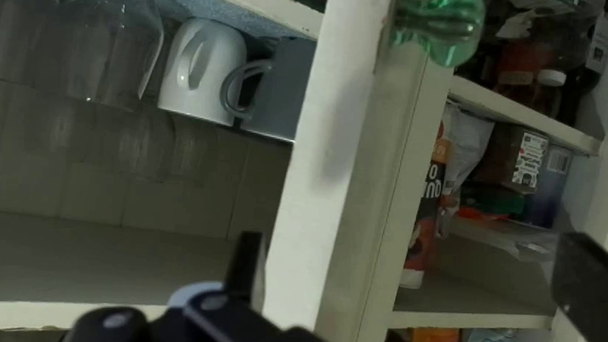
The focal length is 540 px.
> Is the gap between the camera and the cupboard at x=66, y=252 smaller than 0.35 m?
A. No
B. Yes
A.
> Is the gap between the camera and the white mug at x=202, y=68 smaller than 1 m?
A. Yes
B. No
A.
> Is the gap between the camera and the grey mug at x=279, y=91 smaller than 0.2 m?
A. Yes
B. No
B.
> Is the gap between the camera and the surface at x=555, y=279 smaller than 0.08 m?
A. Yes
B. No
B.
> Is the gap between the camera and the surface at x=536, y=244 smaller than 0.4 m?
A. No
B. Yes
A.
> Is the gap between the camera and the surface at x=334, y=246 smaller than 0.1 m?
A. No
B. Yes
A.
